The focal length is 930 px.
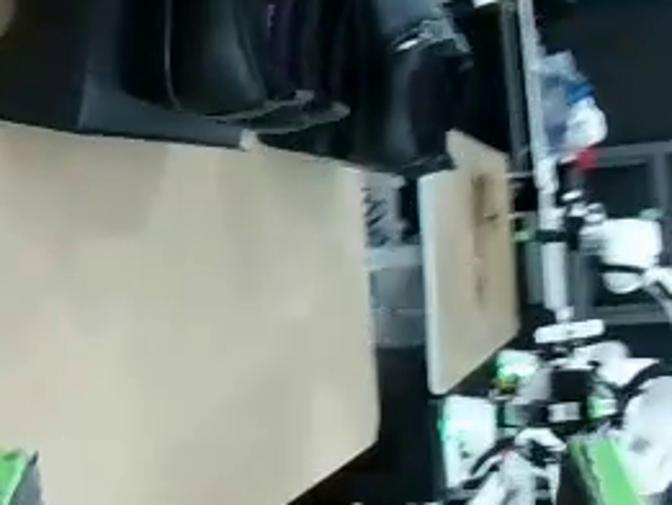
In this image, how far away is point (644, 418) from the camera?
1144 mm

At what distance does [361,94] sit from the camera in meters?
0.870

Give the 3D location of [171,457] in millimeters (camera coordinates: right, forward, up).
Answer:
(-119, 665, -150)

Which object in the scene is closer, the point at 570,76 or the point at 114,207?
the point at 114,207

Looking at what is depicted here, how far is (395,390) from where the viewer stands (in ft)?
6.868

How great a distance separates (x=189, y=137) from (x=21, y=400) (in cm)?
19.6

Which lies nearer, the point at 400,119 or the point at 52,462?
the point at 52,462

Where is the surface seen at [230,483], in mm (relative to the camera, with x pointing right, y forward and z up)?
(-86, 751, -190)

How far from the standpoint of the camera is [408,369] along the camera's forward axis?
2.099 meters

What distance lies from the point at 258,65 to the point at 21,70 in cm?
13.1

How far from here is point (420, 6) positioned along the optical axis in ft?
2.842

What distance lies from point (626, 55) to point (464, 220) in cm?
275.8

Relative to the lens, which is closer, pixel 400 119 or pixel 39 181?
pixel 39 181

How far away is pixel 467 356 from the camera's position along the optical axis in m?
2.255

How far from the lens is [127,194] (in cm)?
63.3

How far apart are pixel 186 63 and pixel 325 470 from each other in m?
0.584

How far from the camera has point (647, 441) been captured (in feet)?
3.736

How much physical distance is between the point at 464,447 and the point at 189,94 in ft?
5.748

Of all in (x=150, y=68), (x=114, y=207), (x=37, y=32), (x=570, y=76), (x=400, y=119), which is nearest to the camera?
(x=37, y=32)

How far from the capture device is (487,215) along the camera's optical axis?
2586mm

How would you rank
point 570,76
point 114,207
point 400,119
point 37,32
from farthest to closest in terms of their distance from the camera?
point 570,76 > point 400,119 > point 114,207 > point 37,32

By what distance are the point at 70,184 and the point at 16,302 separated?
0.093 meters

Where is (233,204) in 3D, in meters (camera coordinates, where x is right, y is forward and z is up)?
(-0.088, 0.795, 0.040)
